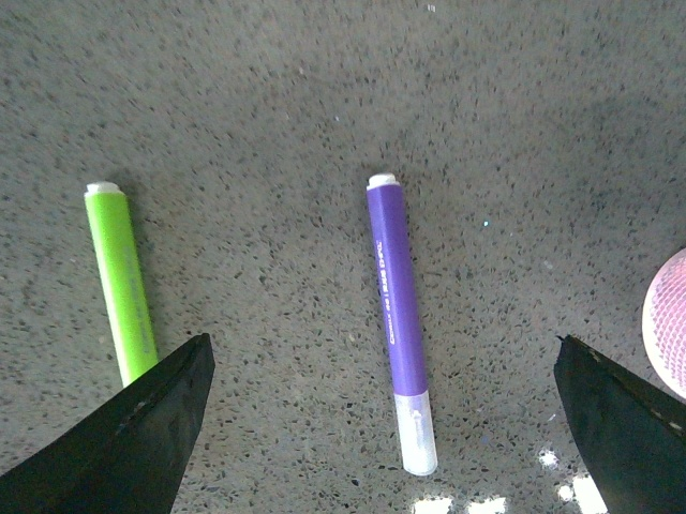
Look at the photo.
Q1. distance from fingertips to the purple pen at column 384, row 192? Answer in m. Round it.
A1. The fingertips are 0.10 meters from the purple pen at column 384, row 192.

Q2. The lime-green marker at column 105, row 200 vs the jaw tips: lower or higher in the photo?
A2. In the photo, the lime-green marker at column 105, row 200 appears higher than the jaw tips.

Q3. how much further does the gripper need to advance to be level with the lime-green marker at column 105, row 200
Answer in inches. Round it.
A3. It's 4 inches.

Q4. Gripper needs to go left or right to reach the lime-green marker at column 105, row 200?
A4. I'd say left.

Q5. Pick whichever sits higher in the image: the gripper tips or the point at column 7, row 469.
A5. The gripper tips are higher in the image.

